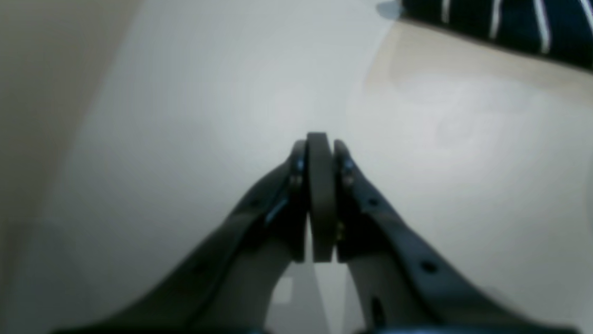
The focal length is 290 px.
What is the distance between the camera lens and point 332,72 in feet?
0.61

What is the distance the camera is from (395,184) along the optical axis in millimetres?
165

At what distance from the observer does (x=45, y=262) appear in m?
0.22

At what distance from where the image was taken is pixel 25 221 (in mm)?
232

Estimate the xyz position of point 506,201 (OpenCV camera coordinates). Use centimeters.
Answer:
(11.5, 1.9, 14.8)

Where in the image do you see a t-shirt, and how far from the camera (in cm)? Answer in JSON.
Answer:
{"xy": [528, 17], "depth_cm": 15.5}

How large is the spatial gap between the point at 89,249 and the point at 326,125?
0.628 feet

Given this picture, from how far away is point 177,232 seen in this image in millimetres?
199

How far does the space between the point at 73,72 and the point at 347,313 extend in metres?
0.27

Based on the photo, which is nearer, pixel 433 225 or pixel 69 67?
pixel 433 225

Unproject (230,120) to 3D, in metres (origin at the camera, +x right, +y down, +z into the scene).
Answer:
(-0.044, -0.032, 0.200)

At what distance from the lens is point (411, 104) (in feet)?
0.55

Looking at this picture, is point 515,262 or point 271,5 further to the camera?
point 271,5

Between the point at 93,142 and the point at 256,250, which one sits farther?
the point at 93,142

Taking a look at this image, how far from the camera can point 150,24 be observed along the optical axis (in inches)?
9.03

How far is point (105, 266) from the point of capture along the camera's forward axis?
209mm

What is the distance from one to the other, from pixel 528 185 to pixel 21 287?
1.149 feet

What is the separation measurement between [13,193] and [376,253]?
29.4 cm
